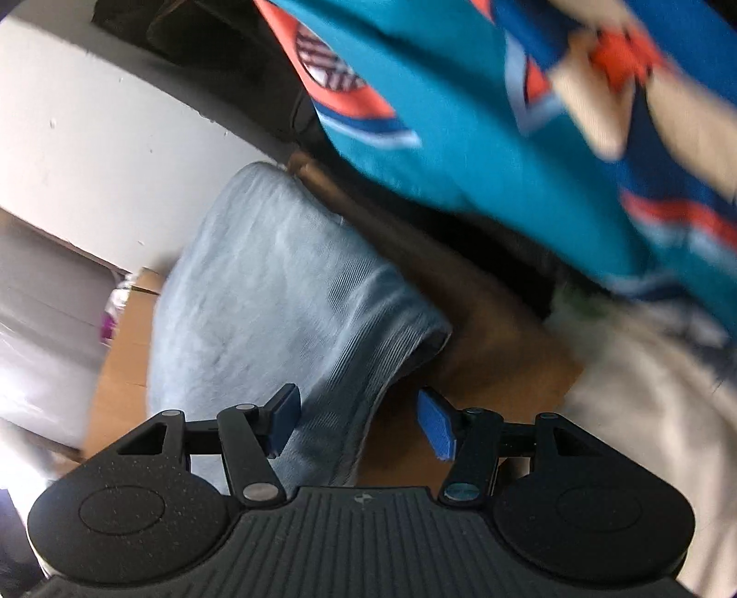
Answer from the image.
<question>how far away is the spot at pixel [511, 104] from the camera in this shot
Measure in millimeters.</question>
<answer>88 millimeters</answer>
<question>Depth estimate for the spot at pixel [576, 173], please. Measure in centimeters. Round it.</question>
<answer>9 centimeters</answer>
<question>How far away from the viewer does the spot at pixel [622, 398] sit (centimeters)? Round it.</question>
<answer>15 centimeters</answer>
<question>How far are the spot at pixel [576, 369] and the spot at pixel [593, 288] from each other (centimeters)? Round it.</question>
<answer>8 centimeters</answer>
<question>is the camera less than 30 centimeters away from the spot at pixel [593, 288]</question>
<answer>yes</answer>
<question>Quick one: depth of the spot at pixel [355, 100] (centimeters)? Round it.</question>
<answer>14 centimeters</answer>
